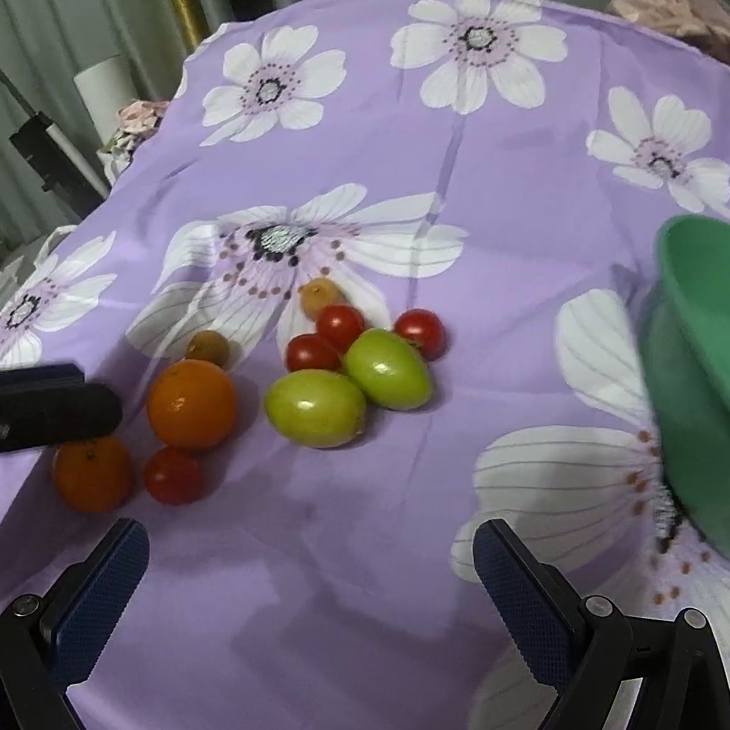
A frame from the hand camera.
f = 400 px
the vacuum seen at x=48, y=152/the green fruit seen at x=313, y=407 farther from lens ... the vacuum
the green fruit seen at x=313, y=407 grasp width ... 5 cm
